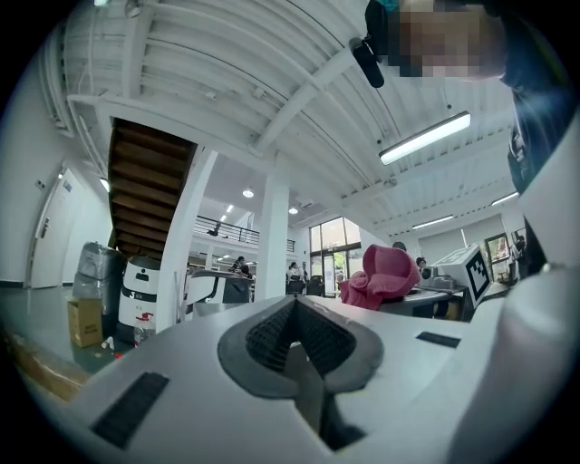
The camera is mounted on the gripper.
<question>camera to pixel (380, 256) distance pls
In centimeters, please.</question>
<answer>13.3 cm</answer>
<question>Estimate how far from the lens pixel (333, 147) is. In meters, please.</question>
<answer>1.648 m</answer>
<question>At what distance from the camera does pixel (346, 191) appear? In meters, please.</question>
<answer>2.552 m</answer>
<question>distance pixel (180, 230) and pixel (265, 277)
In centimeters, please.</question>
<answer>88.2 cm</answer>
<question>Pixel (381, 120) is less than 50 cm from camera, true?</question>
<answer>no</answer>
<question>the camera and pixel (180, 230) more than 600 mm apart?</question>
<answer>yes</answer>
